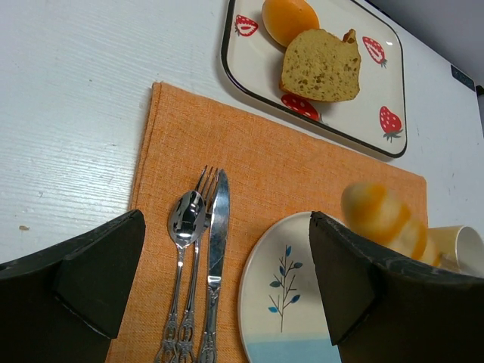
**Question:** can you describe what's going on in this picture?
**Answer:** a table is set with an orange cloth, a few pieces of cutlery and a plate with a leafy design. behind that is a white tray with strawberry pictures holding some food, and a white cup lies off to the right. two dark gripper fingers reach in from the bottom, with a blurry yellow and white item near the right one.

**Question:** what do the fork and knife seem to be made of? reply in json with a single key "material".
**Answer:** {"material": "metal"}

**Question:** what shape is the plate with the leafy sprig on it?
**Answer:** it looks round, though part of it is hidden.

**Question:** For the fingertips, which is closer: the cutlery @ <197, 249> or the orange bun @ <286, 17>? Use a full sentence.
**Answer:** Between the cutlery @ <197, 249> and the orange bun @ <286, 17>, the closer to the fingers is the cutlery.

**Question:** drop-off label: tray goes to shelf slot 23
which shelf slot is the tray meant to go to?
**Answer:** the tray should go to shelf slot 23.

